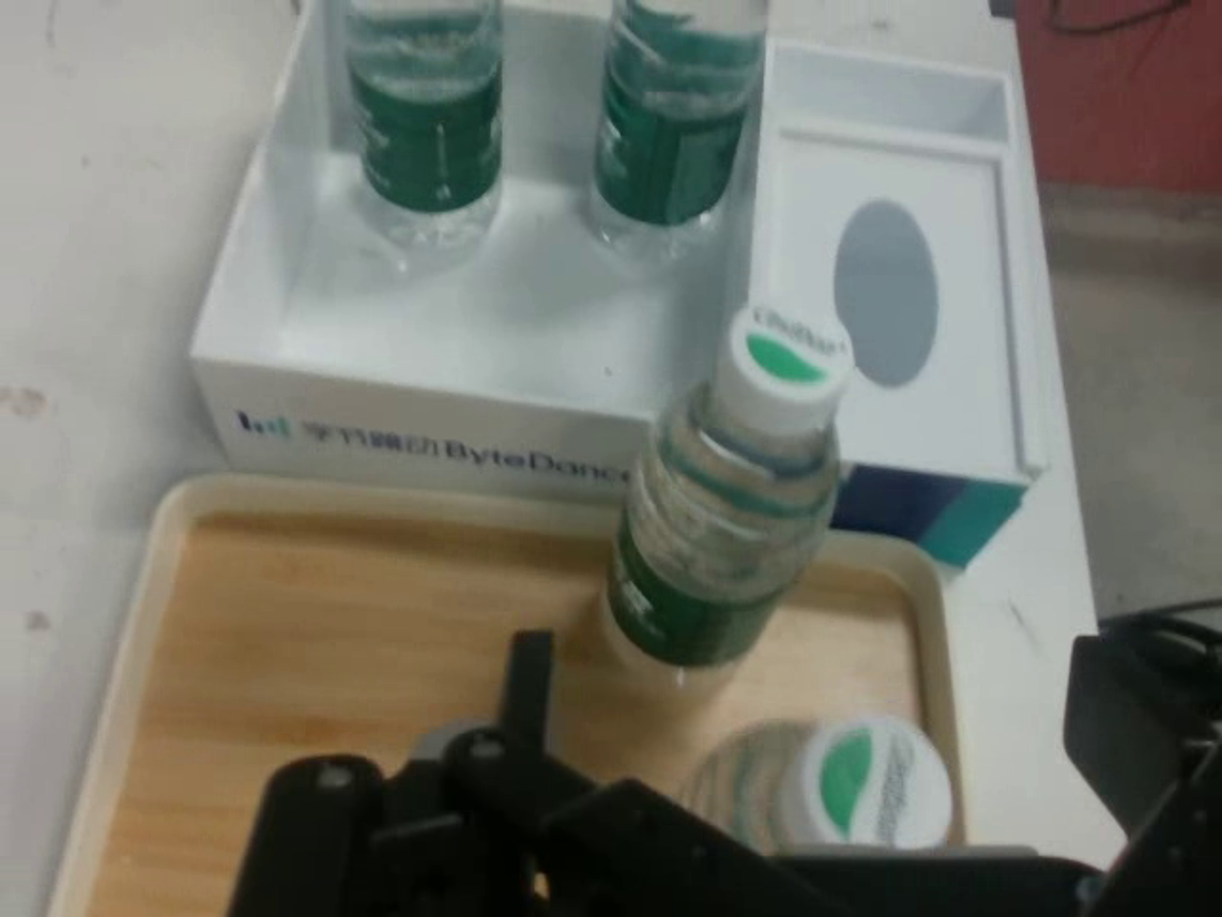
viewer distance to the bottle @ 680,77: 42.9 centimetres.
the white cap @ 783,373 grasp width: 3.1 centimetres.
